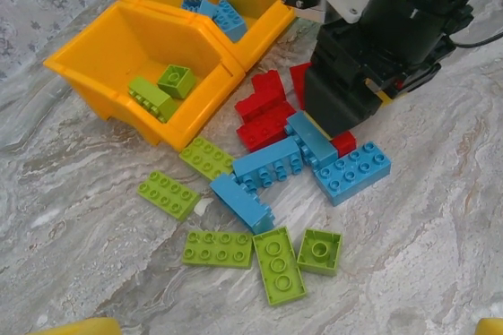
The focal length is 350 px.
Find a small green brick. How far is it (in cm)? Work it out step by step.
Position in the image: (212, 161)
Edges: (200, 172), (217, 147)
Size in the image = √((217 − 200)² + (172 − 147)²) = 30 px
Actual size ≈ 3.1 cm
Depth = focal length × actual size ÷ size in the image = 350 × 3.1 ÷ 30 = 36.2 cm
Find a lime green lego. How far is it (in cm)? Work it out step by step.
Position in the image: (208, 248)
Edges: (185, 247), (252, 251)
Size in the image = √((252 − 185)² + (251 − 247)²) = 67 px
Actual size ≈ 6.2 cm
Depth = focal length × actual size ÷ size in the image = 350 × 6.2 ÷ 67 = 32.4 cm
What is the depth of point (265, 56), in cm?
44.2
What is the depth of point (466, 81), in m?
0.372
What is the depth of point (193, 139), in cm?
38.9
